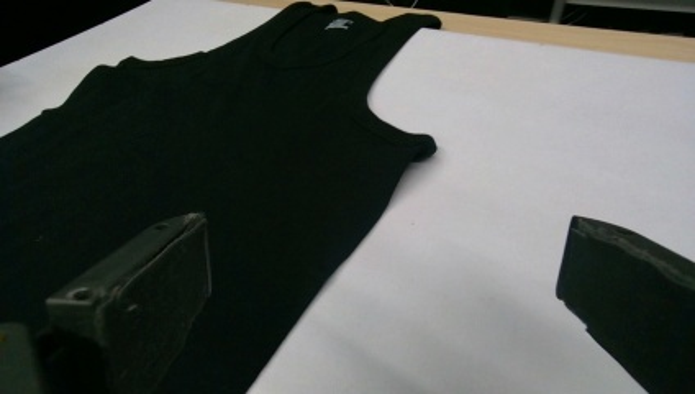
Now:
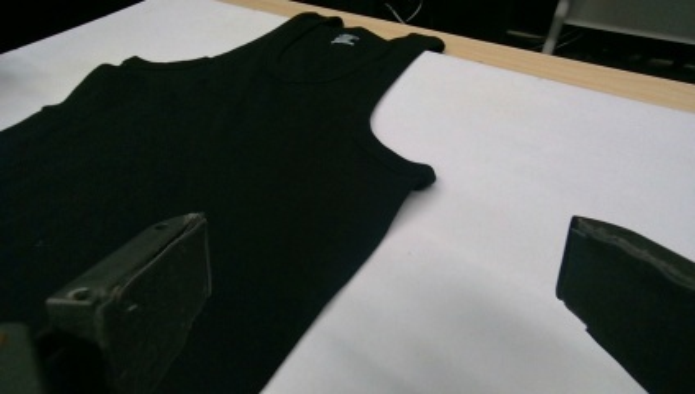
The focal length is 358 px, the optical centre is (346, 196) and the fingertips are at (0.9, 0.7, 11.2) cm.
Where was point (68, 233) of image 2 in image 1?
[66, 228]
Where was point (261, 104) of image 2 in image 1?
[256, 91]
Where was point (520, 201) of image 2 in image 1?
[525, 165]
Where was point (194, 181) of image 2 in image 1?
[191, 169]
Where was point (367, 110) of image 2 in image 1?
[364, 88]
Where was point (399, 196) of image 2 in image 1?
[398, 168]
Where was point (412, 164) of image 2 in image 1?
[411, 136]
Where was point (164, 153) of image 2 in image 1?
[161, 144]
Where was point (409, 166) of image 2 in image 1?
[408, 138]
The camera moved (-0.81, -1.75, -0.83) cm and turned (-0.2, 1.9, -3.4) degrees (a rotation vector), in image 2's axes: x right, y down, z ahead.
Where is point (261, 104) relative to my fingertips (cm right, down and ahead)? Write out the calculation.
Match in image 1: (256, 91)
Lens distortion: small
With the camera's turn undone = (256, 91) rotated by (0.2, -1.9, 3.4) degrees = (250, 83)
Parallax in y = 83 - 104 = -21 px
Pixels from centre = 83 - 196 = -113 px
Depth = (focal length * move down - pixels from centre * move ahead) / parallax = (358 * (-1.75) - (-113) * (-0.83)) / (-21) = (-626.5 - 93.79) / (-21) = -720.29 / (-21) = 34.3 cm
Right of the camera = (x - centre x) * depth / focal length = (261 - 346) * 34.3 / 358 = -8.1 cm
Down from the camera = (y - centre y) * depth / focal length = (104 - 196) * 34.3 / 358 = -8.8 cm
From the fingertips = (right, down, depth) - fingertips = (-8.1, -8.8, 34.3) - (0.9, 0.7, 11.2) = (-9.0, -9.5, 23.1) cm
Between the fingers? no
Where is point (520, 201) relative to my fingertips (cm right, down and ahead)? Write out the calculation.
Match in image 1: (525, 165)
Lens distortion: small
With the camera's turn undone = (525, 165) rotated by (0.2, -1.9, 3.4) degrees = (512, 174)
Parallax in y = 174 - 201 = -27 px
Pixels from centre = 174 - 196 = -22 px
Depth = (focal length * move down - pixels from centre * move ahead) / parallax = (358 * (-1.75) - (-22) * (-0.83)) / (-27) = (-626.5 - 18.26) / (-27) = -644.76 / (-27) = 23.9 cm
Right of the camera = (x - centre x) * depth / focal length = (520 - 346) * 23.9 / 358 = 11.6 cm
Down from the camera = (y - centre y) * depth / focal length = (201 - 196) * 23.9 / 358 = 0.3 cm
From the fingertips = (right, down, depth) - fingertips = (11.6, 0.3, 23.9) - (0.9, 0.7, 11.2) = (10.7, -0.4, 12.7) cm
Between the fingers? no
